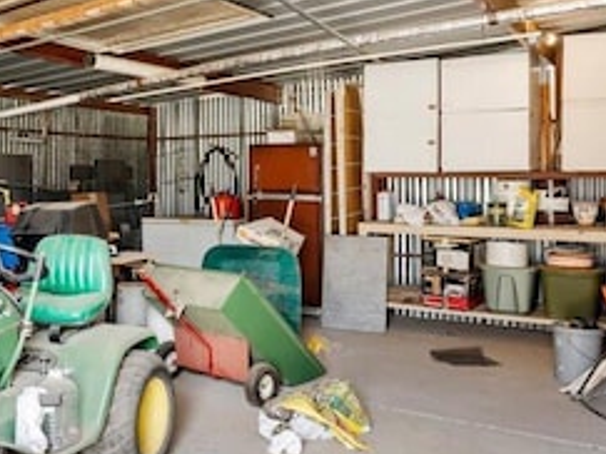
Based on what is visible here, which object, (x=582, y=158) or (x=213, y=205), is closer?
(x=582, y=158)

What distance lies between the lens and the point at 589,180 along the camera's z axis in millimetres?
7672

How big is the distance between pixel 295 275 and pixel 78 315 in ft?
10.6

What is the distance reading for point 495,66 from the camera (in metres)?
6.82

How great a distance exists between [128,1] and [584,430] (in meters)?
3.90

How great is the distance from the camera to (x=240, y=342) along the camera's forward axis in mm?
4695

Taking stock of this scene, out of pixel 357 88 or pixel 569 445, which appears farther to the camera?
pixel 357 88

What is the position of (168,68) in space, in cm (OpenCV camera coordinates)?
(-141, -163, 667)

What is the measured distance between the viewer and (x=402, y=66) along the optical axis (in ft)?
23.5

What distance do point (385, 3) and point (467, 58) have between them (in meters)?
1.76

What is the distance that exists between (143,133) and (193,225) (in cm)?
411

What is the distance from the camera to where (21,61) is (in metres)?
6.45

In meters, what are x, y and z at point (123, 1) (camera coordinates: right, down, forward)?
(-1.21, -1.51, 4.27)

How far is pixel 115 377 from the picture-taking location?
3092 mm

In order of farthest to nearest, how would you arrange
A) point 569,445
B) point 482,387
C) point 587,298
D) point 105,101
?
1. point 105,101
2. point 587,298
3. point 482,387
4. point 569,445

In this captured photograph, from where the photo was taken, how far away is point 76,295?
3384mm

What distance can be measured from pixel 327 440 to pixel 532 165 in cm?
381

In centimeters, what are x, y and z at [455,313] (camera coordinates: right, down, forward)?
(138, 84, 715)

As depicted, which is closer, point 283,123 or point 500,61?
point 500,61

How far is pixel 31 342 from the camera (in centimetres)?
299

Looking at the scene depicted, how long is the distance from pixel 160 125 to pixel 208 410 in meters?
7.12

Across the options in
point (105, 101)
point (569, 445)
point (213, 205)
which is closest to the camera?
point (569, 445)

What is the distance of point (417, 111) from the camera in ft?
23.5
